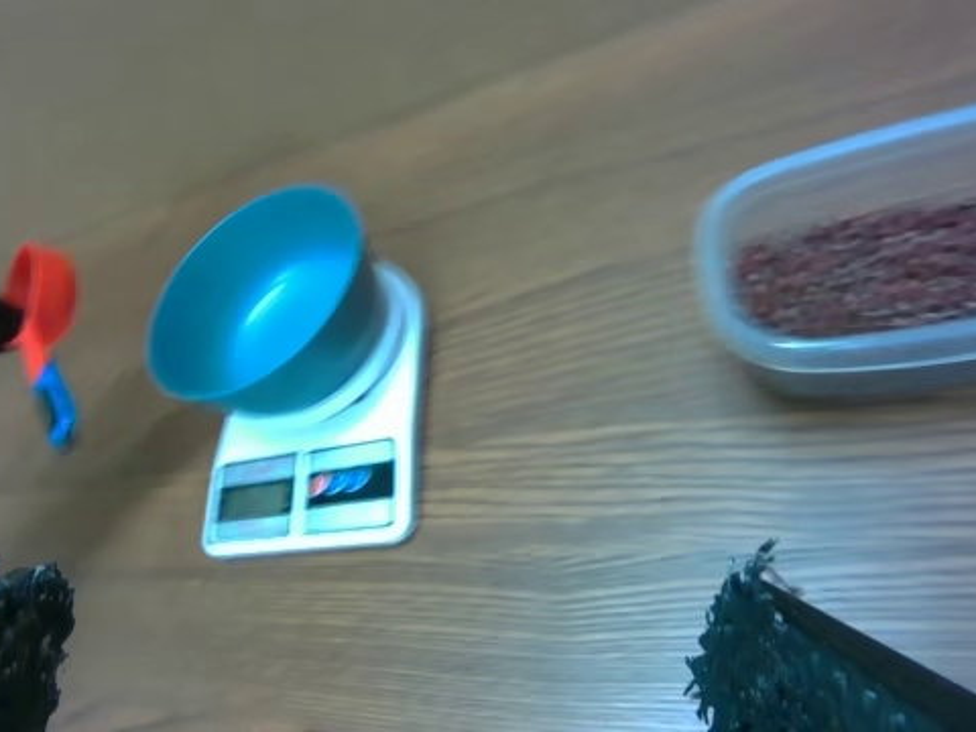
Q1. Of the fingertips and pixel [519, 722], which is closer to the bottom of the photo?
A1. Pixel [519, 722] is nearer the bottom of the photo than the fingertips.

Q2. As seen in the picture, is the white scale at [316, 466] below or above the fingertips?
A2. In the picture, the white scale at [316, 466] is above the fingertips.

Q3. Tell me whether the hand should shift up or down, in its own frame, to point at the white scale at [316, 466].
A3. It's down.

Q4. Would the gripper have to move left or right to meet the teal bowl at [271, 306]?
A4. The teal bowl at [271, 306]? left.

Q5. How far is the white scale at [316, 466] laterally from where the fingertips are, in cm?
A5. I'd say 5.3 cm left.

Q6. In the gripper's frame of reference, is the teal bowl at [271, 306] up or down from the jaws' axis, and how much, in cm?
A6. It's 9.7 cm down.

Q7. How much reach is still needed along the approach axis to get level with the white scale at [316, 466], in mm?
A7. Something like 288 mm.

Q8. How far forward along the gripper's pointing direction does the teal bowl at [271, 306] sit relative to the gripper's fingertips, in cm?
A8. 40.0 cm more.

